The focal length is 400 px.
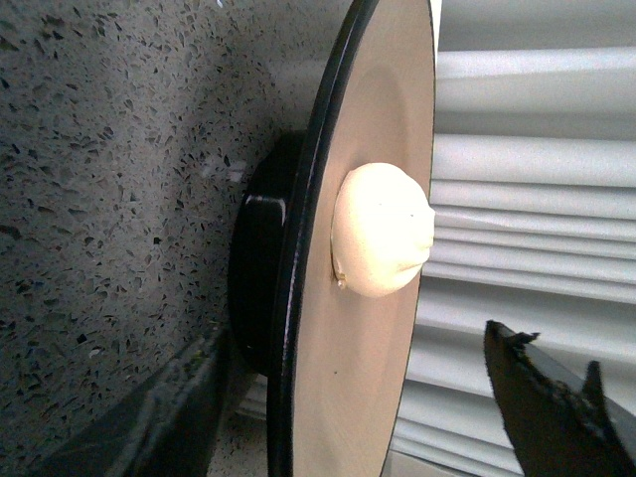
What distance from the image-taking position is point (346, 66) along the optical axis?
0.250 ft

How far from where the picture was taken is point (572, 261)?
0.513m

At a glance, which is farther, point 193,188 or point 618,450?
point 193,188

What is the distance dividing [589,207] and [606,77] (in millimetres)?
151

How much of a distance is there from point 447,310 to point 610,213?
0.254m

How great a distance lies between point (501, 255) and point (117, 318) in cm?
55.2

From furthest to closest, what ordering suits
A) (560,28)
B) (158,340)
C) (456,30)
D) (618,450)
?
(456,30) > (560,28) > (158,340) > (618,450)

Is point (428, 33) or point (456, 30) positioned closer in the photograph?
point (428, 33)

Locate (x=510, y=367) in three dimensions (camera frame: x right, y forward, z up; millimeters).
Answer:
(43, 88, -28)

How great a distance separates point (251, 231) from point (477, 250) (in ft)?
1.658

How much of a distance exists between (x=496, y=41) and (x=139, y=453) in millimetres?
628

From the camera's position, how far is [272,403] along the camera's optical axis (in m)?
0.069

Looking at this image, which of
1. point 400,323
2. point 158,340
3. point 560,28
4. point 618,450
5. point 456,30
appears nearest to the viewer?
point 618,450

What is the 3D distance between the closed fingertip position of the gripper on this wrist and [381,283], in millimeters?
59

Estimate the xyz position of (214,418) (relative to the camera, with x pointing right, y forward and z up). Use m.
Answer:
(-0.024, 0.089, -0.040)

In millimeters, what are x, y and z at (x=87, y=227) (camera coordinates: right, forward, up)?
(-48, 82, 3)

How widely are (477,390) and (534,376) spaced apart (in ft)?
1.989

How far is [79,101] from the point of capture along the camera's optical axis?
7.7cm

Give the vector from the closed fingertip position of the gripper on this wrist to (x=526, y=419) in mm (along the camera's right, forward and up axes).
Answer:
(35, -19, -14)

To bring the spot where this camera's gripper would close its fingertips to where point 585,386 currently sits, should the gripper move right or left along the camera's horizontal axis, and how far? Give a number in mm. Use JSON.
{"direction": "right", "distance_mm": 43}

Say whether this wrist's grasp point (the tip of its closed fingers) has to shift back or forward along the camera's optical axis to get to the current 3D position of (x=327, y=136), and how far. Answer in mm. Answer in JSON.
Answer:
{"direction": "back", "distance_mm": 27}

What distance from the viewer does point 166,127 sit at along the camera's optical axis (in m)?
0.100

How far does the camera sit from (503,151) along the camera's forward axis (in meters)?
0.527

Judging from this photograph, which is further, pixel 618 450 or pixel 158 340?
pixel 158 340

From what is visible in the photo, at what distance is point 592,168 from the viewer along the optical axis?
476mm

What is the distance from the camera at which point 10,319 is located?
0.069 meters

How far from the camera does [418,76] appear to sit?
19.0cm
